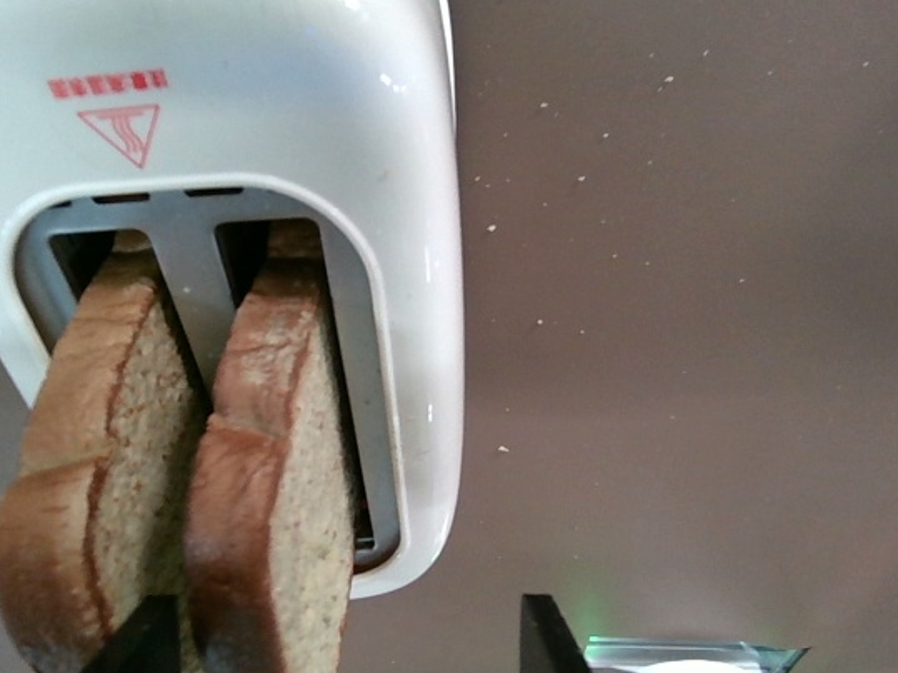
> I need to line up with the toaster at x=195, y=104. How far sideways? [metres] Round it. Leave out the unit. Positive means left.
+0.03
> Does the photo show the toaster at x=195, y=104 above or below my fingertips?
above
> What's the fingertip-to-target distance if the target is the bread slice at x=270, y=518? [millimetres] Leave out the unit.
51
